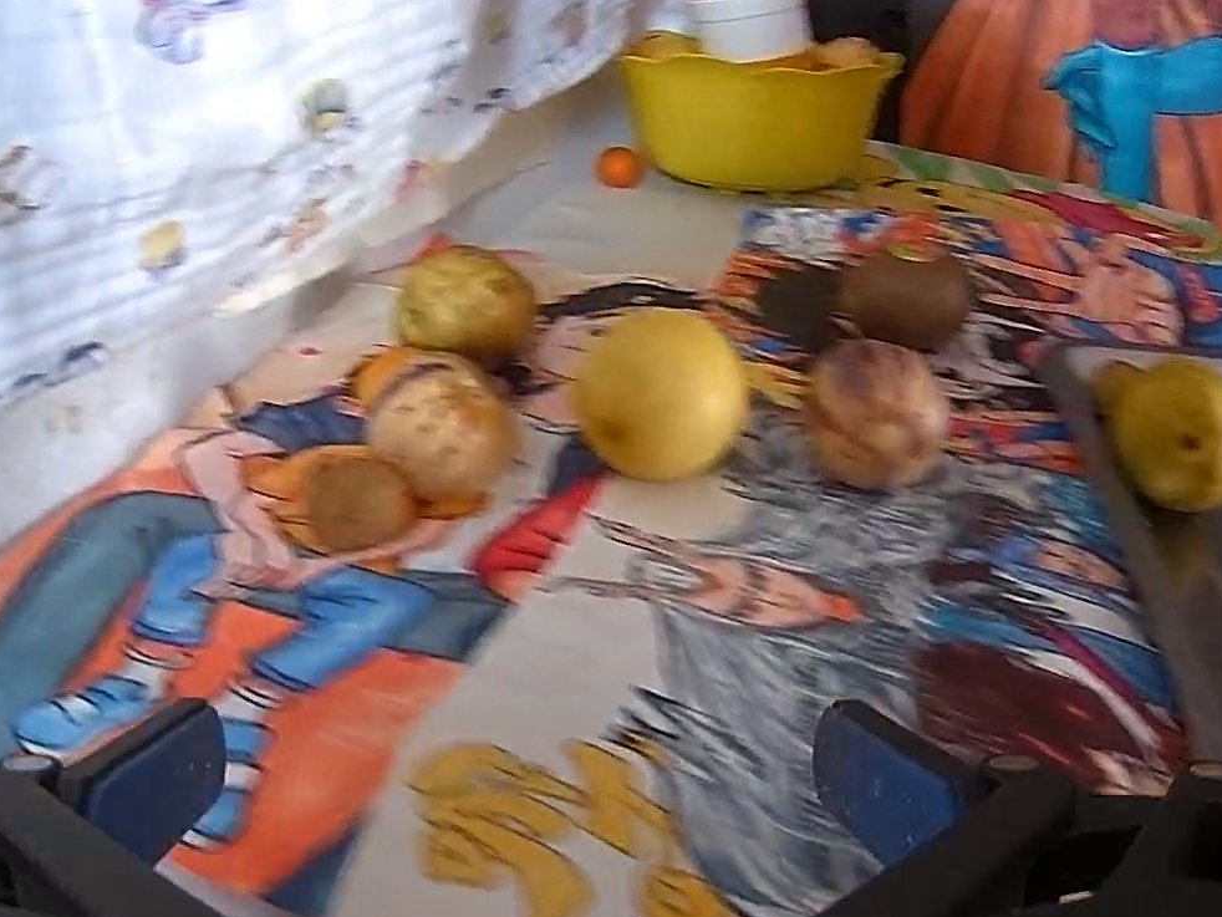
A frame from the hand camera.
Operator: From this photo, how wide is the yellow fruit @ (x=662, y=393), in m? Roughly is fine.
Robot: 0.06 meters
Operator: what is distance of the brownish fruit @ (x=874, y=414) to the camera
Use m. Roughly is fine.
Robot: 0.27 meters
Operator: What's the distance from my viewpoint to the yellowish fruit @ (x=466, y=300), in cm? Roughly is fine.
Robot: 35 centimeters
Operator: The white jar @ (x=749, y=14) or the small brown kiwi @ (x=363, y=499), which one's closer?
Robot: the small brown kiwi
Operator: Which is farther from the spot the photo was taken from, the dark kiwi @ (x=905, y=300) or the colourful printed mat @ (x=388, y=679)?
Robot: the dark kiwi
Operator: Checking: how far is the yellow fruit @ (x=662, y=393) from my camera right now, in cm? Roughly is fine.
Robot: 28 centimeters
